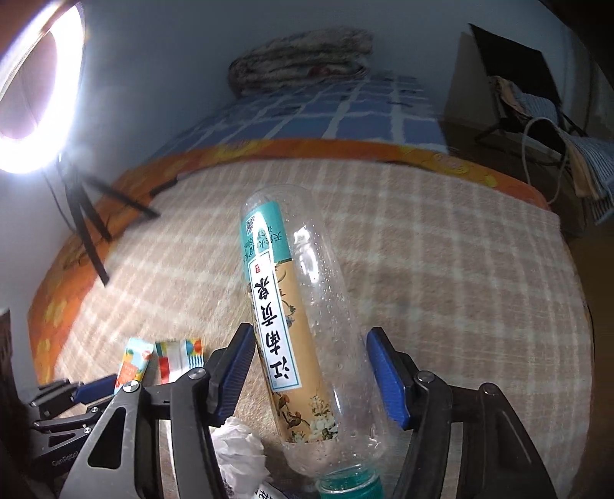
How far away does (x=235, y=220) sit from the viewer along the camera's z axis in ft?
0.882

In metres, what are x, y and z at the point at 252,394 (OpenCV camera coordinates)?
(-0.041, 0.094, 0.153)

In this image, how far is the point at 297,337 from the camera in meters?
0.097

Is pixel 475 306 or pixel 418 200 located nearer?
pixel 475 306

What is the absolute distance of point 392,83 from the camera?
83.1 centimetres

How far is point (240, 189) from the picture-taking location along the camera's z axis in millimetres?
307

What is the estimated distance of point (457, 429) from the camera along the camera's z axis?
0.112 meters

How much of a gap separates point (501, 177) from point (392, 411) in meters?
0.419

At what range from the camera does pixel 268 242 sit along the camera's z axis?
0.117 metres

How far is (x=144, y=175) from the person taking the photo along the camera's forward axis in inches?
20.26

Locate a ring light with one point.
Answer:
(34,84)

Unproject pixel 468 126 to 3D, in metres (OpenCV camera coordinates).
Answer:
(1.053, -0.917, 1.079)

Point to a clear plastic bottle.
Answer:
(304, 326)

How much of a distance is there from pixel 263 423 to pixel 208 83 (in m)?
1.339

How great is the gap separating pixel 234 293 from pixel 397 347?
0.146m

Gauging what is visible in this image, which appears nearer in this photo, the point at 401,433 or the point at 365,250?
the point at 401,433

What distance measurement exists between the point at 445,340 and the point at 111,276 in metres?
0.412

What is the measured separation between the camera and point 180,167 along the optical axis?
17.54 inches

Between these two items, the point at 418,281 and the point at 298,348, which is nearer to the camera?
the point at 298,348
